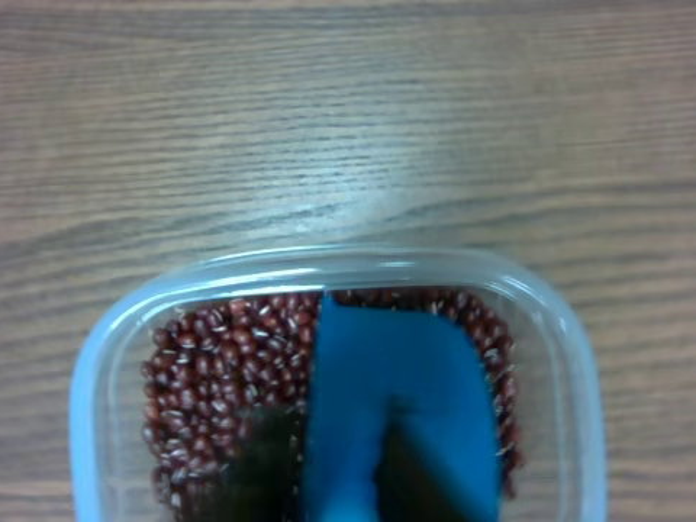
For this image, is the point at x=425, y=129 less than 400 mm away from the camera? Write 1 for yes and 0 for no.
1

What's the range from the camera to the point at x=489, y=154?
208 mm.

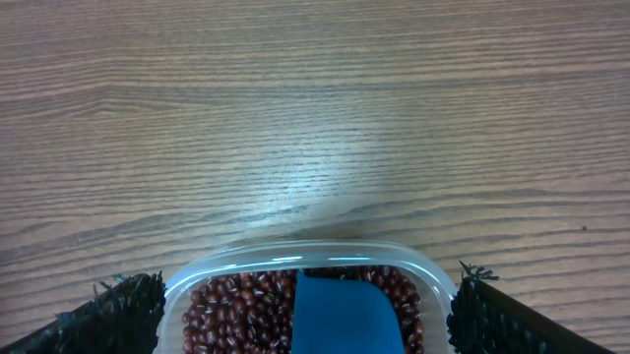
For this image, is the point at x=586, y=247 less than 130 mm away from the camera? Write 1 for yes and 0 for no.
0

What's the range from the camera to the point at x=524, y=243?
219 mm.

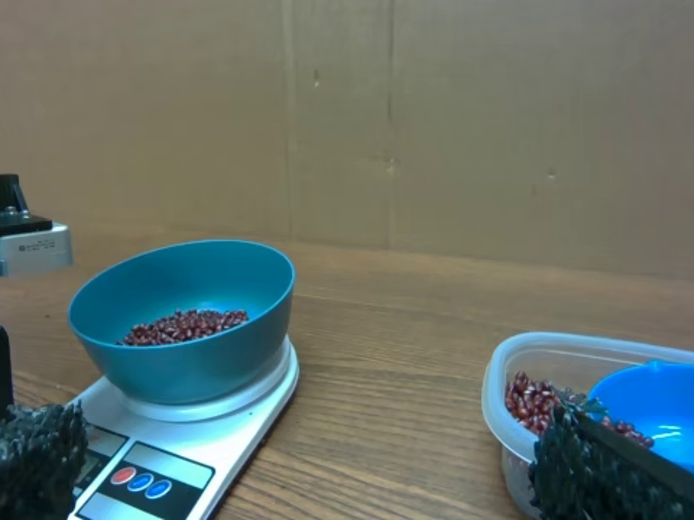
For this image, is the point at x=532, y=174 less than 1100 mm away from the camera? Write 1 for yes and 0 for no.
1

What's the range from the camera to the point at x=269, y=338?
323 mm.

